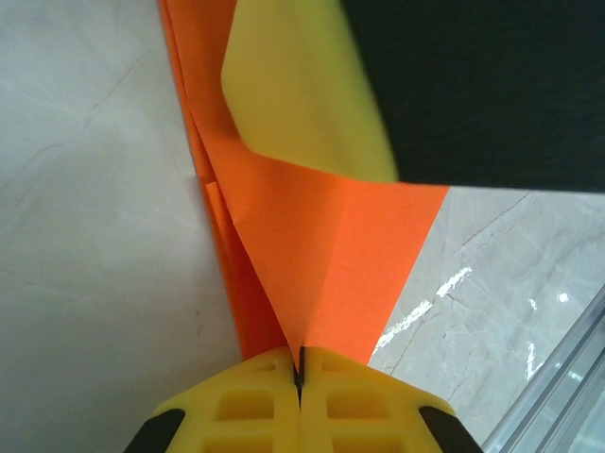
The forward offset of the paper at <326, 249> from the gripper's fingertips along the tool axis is 1.8cm.
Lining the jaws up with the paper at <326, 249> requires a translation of 0.7cm right and 2.4cm up.
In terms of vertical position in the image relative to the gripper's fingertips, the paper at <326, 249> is further up.
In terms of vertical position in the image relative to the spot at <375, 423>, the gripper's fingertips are further up.
